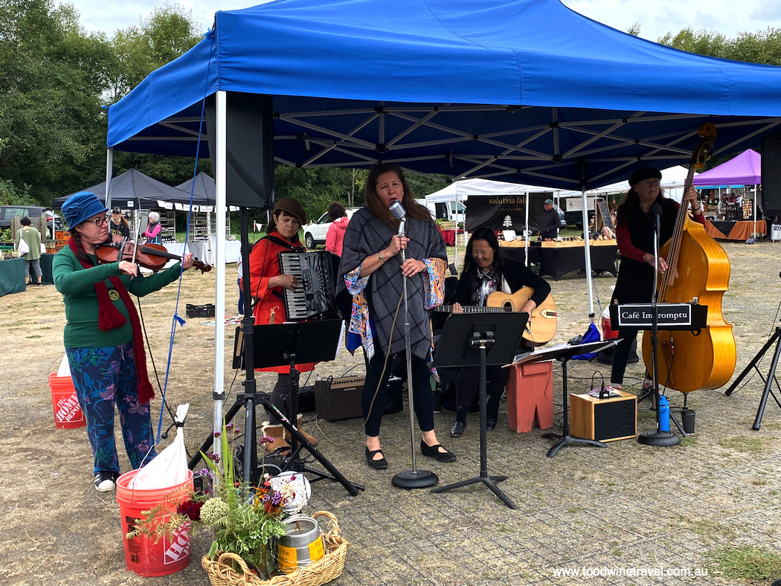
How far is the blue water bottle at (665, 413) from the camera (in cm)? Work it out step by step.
Edges: (664, 395), (664, 431)
Actual size ≈ 24.8 cm
Size in the image = 431 - 395 = 36 px
Focal length ≈ 640 px
Depth = focal length * actual size / size in the image = 640 * 24.8 / 36 = 440.9 cm
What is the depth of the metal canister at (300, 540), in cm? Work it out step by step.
Edges: (295, 515), (295, 570)
Actual size ≈ 23.2 cm
Size in the image = 570 - 515 = 55 px
Depth = focal length * actual size / size in the image = 640 * 23.2 / 55 = 270.0 cm
